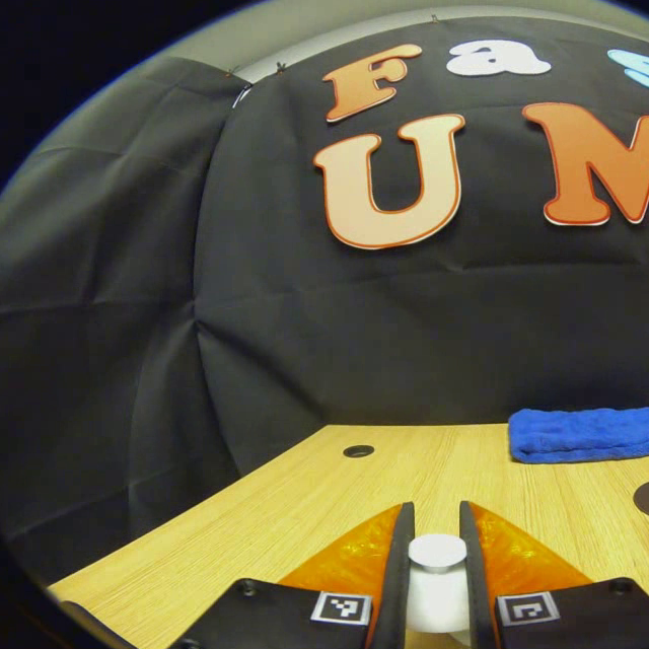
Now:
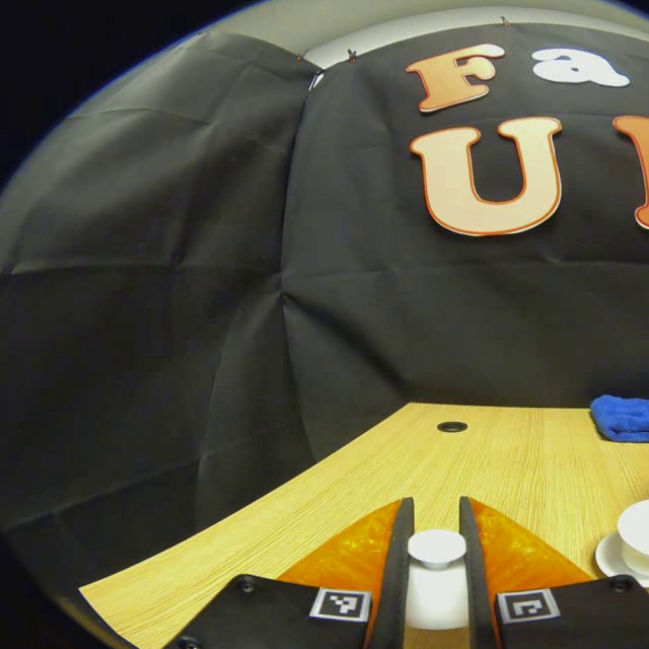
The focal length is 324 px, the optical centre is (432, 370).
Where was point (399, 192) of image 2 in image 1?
[304, 208]
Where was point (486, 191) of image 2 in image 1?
[384, 199]
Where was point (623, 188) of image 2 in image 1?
[530, 182]
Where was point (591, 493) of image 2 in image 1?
hidden
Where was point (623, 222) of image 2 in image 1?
[530, 220]
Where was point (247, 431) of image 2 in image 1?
[171, 459]
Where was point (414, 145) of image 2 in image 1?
[317, 158]
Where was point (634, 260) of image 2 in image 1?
[545, 260]
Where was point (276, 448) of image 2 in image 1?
[202, 475]
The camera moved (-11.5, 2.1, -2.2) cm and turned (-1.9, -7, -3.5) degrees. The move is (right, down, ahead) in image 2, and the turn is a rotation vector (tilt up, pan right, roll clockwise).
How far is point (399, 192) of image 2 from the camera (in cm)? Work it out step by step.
Same point in image 1: (304, 208)
Lens distortion: too large to triangulate
Depth ≈ 60.3 cm
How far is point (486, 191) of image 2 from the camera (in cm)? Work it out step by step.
Same point in image 1: (384, 199)
Lens distortion: too large to triangulate
Depth ≈ 55.7 cm
